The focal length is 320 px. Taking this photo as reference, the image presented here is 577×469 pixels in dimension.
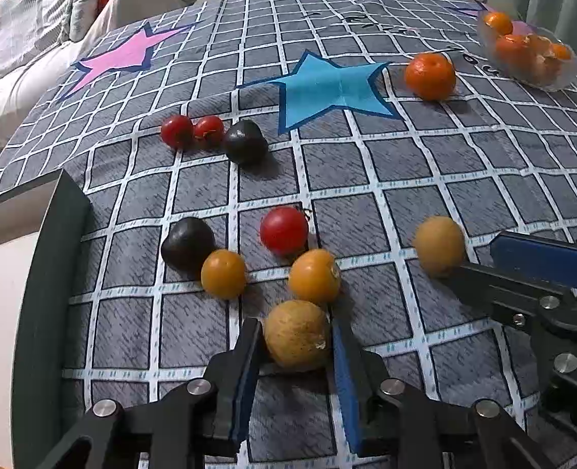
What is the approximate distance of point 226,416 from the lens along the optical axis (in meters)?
0.069

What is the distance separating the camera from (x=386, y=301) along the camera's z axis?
0.428ft

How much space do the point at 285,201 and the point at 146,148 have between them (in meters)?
0.119

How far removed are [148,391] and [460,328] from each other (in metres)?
0.140

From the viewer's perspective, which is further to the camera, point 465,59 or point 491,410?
point 465,59

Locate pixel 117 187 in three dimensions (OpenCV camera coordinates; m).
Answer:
(-0.116, -0.032, 0.190)

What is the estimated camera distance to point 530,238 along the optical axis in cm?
11.2

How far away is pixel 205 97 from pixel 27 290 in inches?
7.76

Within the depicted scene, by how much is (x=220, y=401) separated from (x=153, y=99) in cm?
26.7

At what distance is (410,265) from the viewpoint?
0.138 metres

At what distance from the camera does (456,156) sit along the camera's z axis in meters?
0.172

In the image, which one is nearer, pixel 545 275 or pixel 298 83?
pixel 545 275

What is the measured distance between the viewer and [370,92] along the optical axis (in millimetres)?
214

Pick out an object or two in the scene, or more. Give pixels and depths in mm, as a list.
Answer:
- big orange (430,76): 189 mm
- tan round fruit (298,334): 107 mm
- dark-walled box (53,255): 139 mm

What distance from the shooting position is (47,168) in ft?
0.732

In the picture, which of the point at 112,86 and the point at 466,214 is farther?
the point at 112,86

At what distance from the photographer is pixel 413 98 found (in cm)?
21.1

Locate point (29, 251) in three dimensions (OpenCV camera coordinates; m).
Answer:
(-0.183, 0.010, 0.167)
